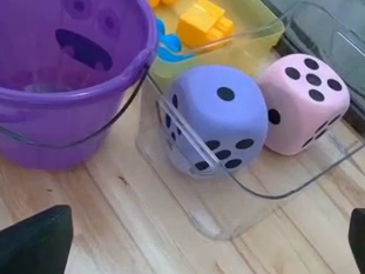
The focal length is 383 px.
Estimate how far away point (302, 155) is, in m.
0.44
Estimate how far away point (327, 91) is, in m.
0.38
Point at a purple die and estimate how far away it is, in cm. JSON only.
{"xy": [210, 120], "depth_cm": 32.2}
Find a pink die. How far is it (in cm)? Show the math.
Pixel: (306, 102)
Edge pixels: (265, 67), (322, 135)
Span in the image = √((322 - 265)² + (135 - 67)²) = 89 px
Real span ≈ 9.1 cm
Depth = focal length × real span / span in the image = 383 × 9.1 / 89 = 39.2 cm
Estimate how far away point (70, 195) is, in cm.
34.3
